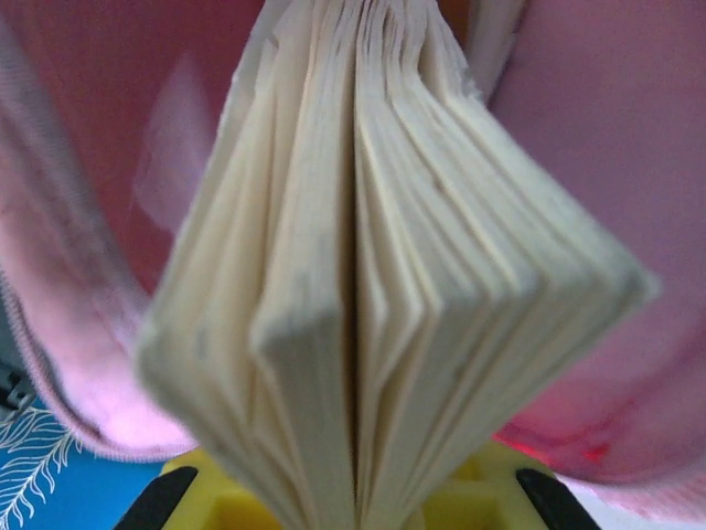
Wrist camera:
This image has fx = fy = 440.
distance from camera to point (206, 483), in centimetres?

6.0 centimetres.

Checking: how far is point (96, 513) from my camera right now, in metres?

0.645 metres.

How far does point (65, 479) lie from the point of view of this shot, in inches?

25.3 inches.

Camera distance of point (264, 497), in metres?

0.058 metres.

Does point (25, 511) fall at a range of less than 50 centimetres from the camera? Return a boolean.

False

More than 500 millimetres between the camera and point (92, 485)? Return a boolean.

True

